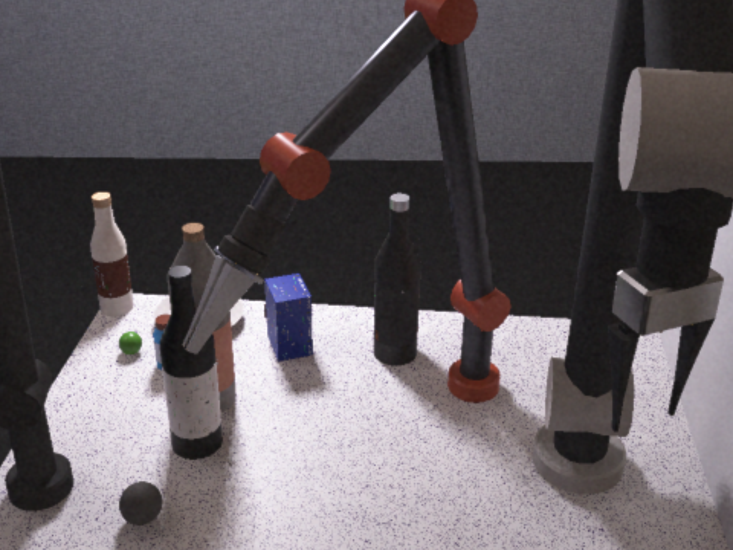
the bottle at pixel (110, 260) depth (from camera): 1.62 m
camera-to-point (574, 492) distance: 1.30 m
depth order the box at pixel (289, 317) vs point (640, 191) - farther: the box at pixel (289, 317)
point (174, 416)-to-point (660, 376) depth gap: 0.21 m
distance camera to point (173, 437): 1.36 m
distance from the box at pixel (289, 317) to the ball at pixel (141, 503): 0.42 m
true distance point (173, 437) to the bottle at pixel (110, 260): 0.41 m
